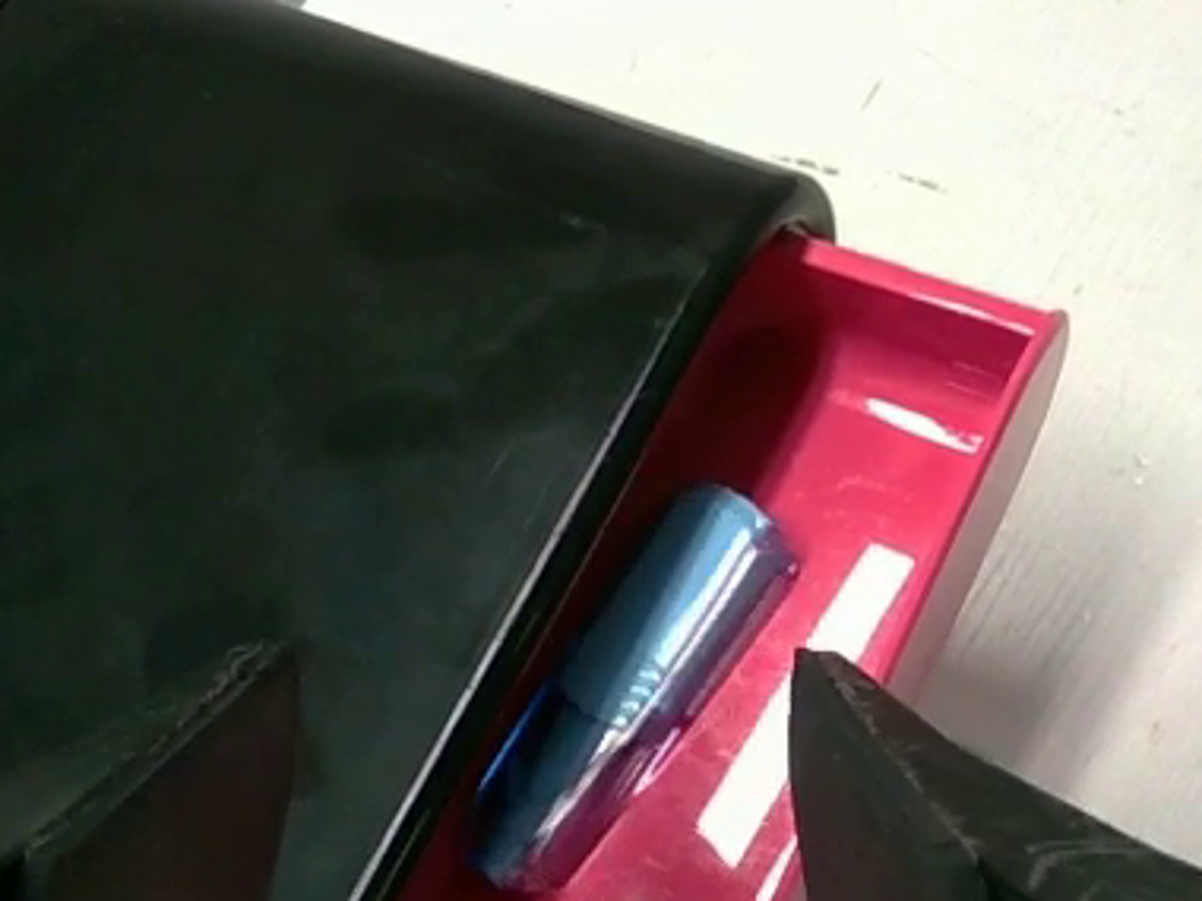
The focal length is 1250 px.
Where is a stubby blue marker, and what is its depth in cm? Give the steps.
Position in the image: (631, 690)
Edges: (487, 880), (758, 507)
Size in the image = √((758 − 487)² + (880 − 507)²) = 461 px
True size ≈ 8.4 cm
Distance from the camera = focal length × true size / size in the image = 1250 × 8.4 / 461 = 22.8 cm
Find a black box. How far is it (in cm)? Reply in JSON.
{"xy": [131, 431], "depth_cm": 22.3}
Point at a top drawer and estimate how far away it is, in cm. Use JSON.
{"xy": [906, 447], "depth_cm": 23.4}
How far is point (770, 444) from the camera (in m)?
0.242
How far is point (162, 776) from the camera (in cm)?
10.6
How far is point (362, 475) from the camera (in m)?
0.207
